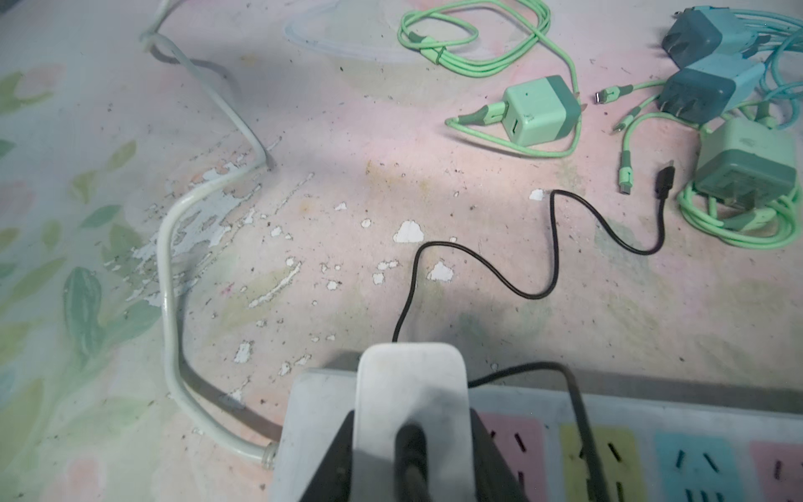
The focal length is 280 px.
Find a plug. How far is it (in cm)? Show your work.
Location: (707, 89)
Endpoints: (698, 61), (724, 111)
Apparent span = √((724 - 698)² + (111 - 61)²) = 56 px
True span ≈ 4.4 cm
Depth = focal length × true span / apparent span = 280 × 4.4 / 56 = 22.0 cm
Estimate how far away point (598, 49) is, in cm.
27.2
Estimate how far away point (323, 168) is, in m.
0.22
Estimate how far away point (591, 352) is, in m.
0.17
